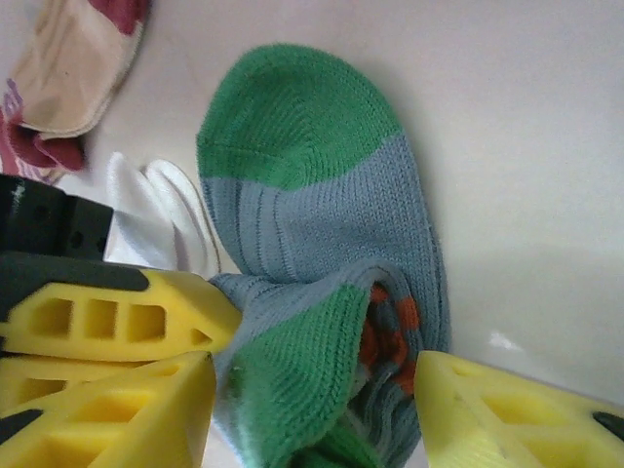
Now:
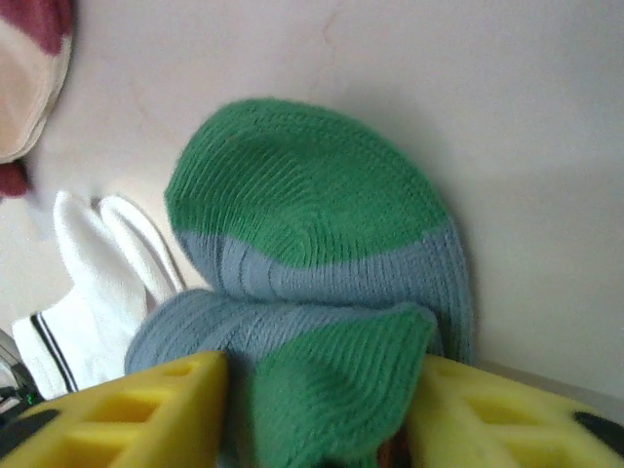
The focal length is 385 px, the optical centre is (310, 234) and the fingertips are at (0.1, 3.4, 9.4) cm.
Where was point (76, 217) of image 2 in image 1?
[125, 175]
